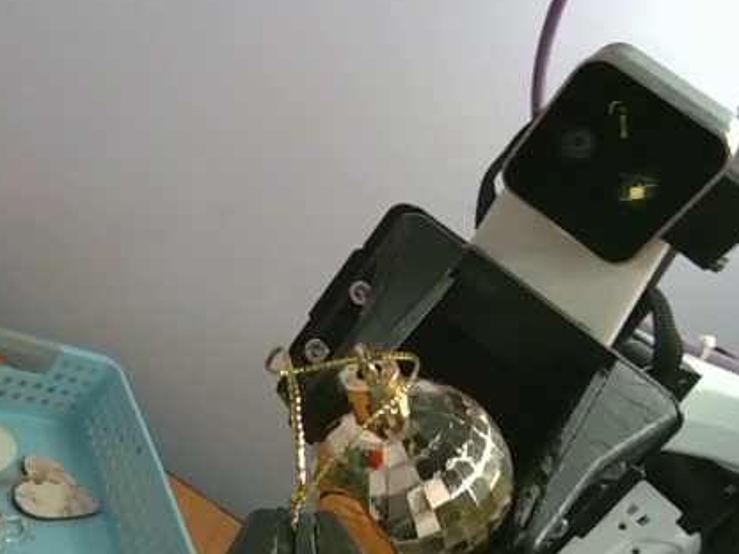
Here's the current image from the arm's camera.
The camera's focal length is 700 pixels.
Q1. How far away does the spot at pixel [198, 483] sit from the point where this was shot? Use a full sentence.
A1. Looking through the camera, the spot at pixel [198, 483] is about 31.4 inches away.

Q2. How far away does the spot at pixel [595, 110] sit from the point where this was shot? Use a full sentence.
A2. Looking through the camera, the spot at pixel [595, 110] is about 6.9 inches away.

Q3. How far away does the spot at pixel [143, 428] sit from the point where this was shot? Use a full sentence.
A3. Looking through the camera, the spot at pixel [143, 428] is about 23.8 inches away.

